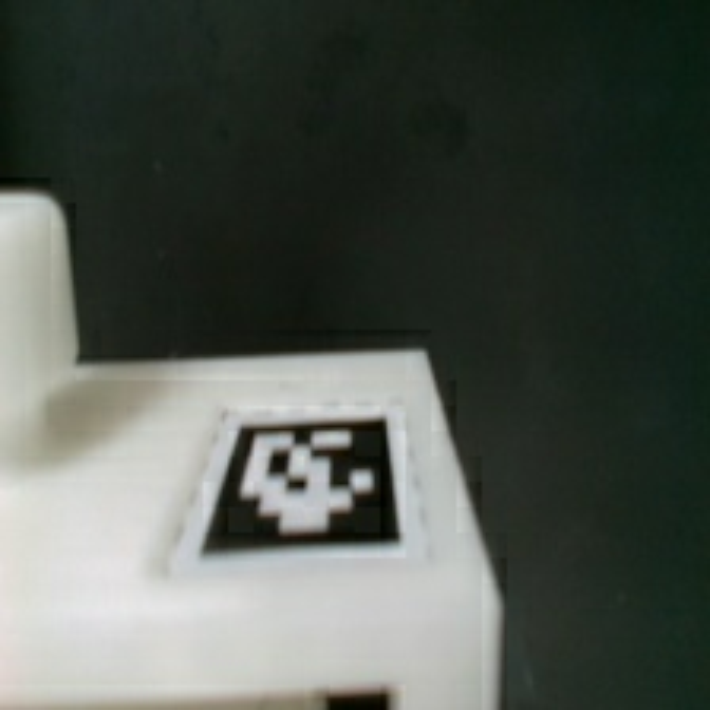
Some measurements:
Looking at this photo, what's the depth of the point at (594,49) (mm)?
125 mm

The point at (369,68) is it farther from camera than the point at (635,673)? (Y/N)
N

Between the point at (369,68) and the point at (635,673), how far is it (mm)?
128 mm

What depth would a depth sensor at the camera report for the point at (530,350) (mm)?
137 mm

